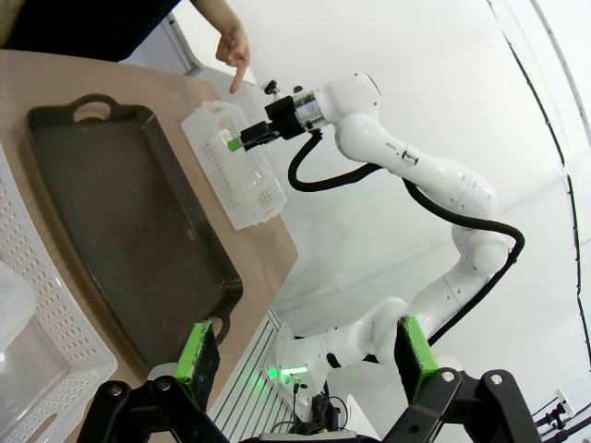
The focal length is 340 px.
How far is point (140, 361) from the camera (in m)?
0.354
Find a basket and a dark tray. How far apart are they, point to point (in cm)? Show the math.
Basket: at (241, 175), depth ≈ 67.6 cm
Dark tray: at (146, 244), depth ≈ 45.4 cm
Offset in the image plane ≈ 16.7 cm
Depth offset = 67.6 − 45.4 = 22.2 cm
Straight-line distance = √(offset in the image plane² + depth offset²) = √(16.7² + 22.2²) = 27.8 cm
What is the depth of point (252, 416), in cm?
74.3
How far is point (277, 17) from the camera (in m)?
1.252
